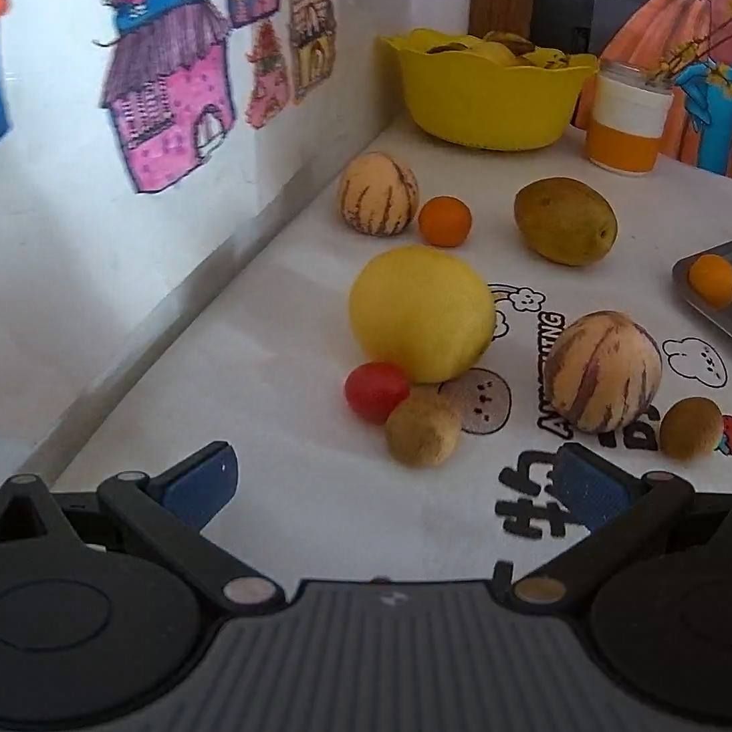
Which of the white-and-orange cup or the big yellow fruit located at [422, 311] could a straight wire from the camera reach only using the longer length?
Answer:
The white-and-orange cup
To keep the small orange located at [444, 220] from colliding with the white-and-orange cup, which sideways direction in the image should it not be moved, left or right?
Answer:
Right
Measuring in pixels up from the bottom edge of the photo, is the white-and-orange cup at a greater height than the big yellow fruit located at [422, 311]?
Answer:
Yes
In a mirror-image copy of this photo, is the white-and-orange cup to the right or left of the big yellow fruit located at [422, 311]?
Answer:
Left
